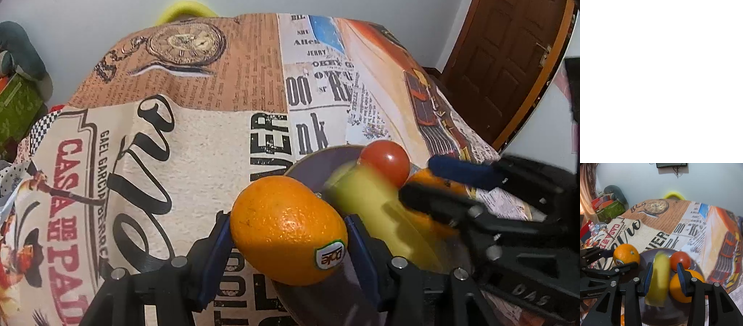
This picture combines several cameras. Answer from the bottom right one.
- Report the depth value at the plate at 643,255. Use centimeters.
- 20.0 centimeters
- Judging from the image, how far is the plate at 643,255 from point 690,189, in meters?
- 1.076 meters
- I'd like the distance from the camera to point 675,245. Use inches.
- 9.1 inches
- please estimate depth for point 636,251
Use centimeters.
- 16.0 centimeters
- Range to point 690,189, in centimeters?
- 80.4 centimeters
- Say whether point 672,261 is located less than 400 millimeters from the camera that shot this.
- yes
